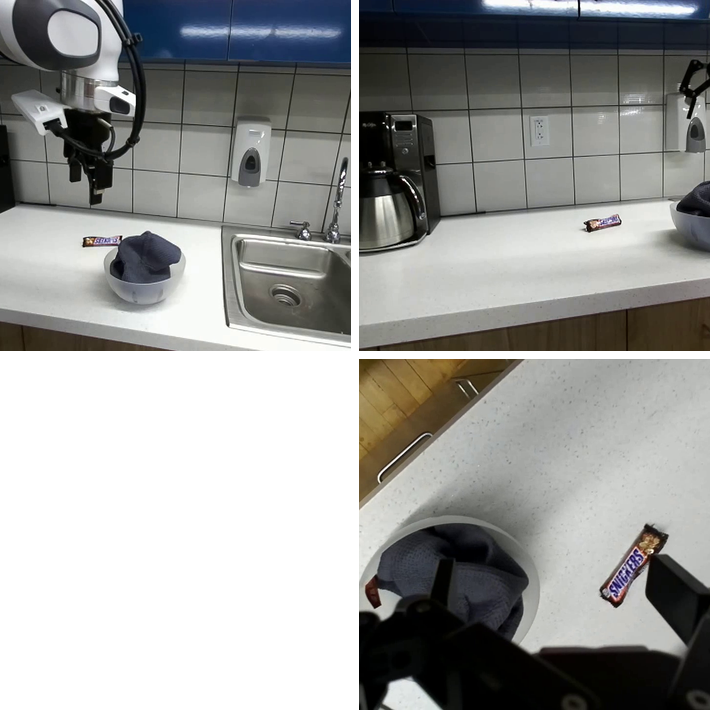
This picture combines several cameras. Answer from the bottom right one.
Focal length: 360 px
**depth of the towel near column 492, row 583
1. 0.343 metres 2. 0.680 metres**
1.

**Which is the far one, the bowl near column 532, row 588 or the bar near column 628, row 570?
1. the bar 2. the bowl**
1.

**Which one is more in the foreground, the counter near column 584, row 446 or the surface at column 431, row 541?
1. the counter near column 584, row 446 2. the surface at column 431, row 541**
2.

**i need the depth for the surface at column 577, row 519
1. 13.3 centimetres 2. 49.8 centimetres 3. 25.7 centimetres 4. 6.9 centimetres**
2.

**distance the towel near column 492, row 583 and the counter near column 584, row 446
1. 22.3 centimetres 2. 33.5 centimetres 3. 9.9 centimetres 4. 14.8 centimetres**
1.

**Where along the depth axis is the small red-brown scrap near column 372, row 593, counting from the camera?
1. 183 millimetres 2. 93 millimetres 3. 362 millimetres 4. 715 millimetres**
3.

